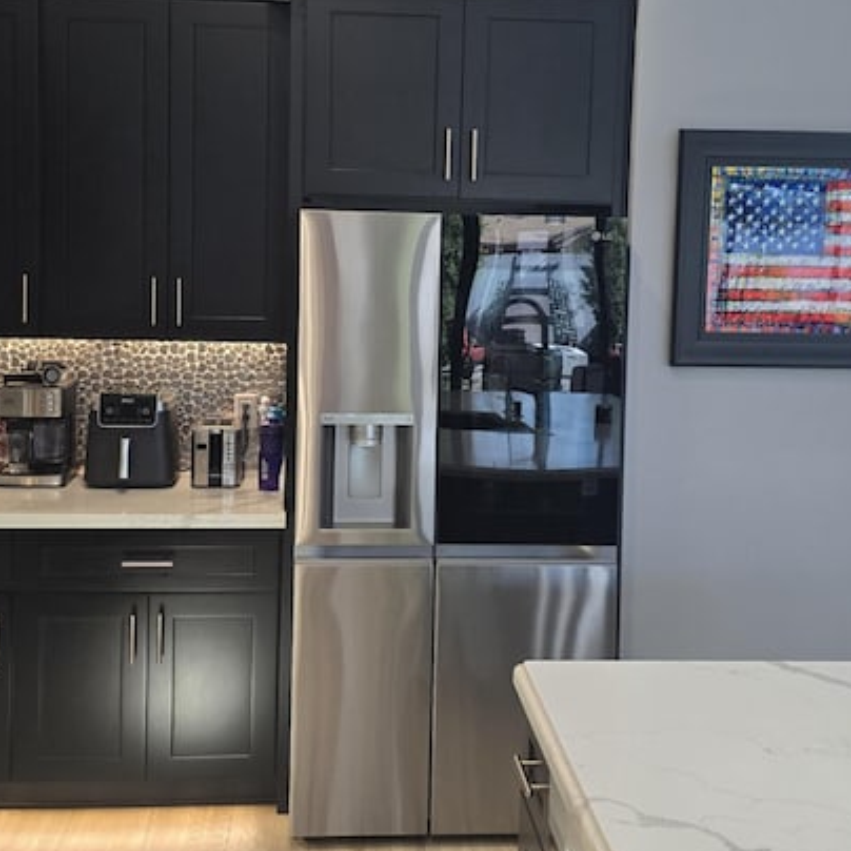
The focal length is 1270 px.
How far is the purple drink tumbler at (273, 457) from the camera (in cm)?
395.3
